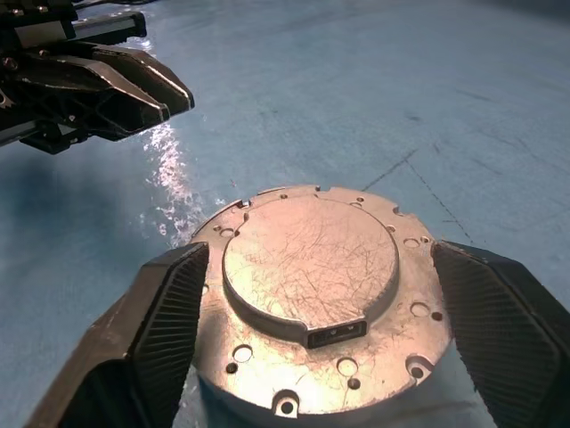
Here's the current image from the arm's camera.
depth check: the spot at pixel x=434, y=154 beyond the spot at pixel x=44, y=350? (yes/no)
Answer: yes
depth of the spot at pixel x=219, y=234
[inches]
Answer: about 5.1 inches
Identify whichever of the spot at pixel x=256, y=17 and the spot at pixel x=12, y=262 lies farther from the camera.
Answer: the spot at pixel x=256, y=17
Now find how far the spot at pixel x=104, y=108 is from the spot at pixel x=44, y=350. [inches]
Answer: about 4.1 inches
The spot at pixel x=12, y=262 and the spot at pixel x=219, y=234: distance? [inches]
Answer: about 5.3 inches
Please estimate how far the spot at pixel x=256, y=17 lies from the spot at pixel x=434, y=154. [inches]
Answer: about 15.5 inches
For this image, is the camera closer to the spot at pixel x=104, y=108 or not, when compared with the spot at pixel x=110, y=37? (yes/no)
Answer: yes
